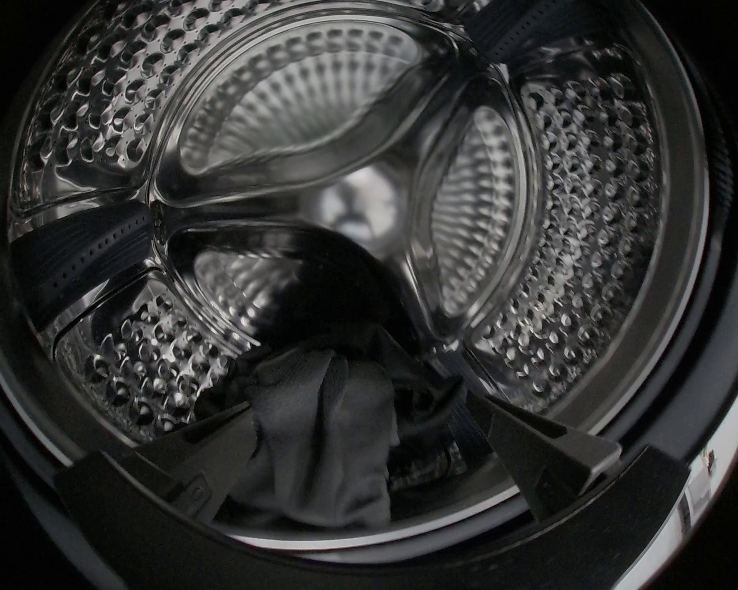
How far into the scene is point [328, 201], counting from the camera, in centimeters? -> 17.5 centimeters
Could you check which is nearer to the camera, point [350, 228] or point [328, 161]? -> point [328, 161]
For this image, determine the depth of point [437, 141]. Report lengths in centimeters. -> 16.3 centimeters
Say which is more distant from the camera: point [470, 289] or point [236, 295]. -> point [470, 289]
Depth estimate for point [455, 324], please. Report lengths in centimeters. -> 30.3 centimeters
